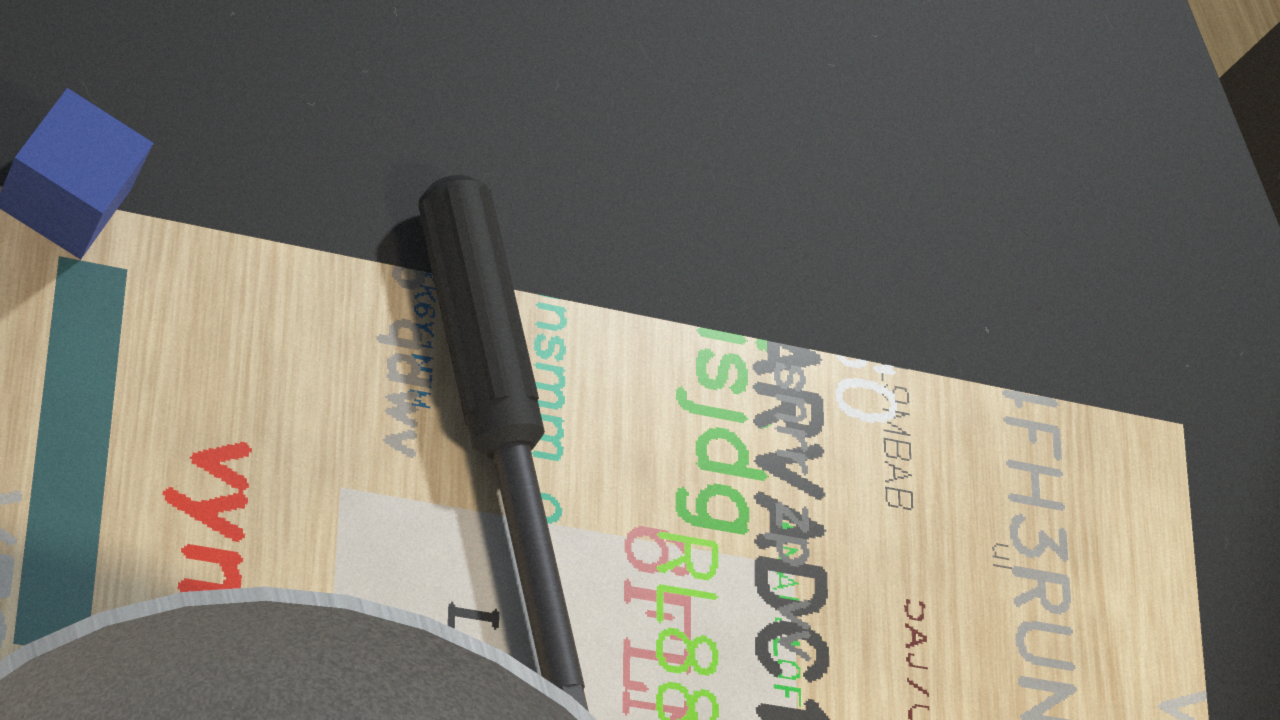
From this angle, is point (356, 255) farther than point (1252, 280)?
No

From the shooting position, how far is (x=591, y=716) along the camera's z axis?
58.6cm

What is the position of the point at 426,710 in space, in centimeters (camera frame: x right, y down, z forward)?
(-4.5, 7.3, 59.9)

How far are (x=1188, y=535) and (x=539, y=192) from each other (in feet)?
0.639

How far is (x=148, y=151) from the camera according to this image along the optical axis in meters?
0.664

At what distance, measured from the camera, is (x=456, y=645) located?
0.581 m

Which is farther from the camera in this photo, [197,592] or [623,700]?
[623,700]

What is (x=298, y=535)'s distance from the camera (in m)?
0.661

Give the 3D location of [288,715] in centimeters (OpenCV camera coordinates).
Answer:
(-7.3, 7.4, 59.9)

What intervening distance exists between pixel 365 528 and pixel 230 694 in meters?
0.084

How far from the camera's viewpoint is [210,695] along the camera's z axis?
59.1 centimetres

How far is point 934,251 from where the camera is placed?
76.9cm

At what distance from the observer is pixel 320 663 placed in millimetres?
591

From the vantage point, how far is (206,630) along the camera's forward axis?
0.574m

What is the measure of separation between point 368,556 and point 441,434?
3.8 cm

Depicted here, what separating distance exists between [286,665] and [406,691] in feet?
0.084

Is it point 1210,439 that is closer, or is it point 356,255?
point 356,255
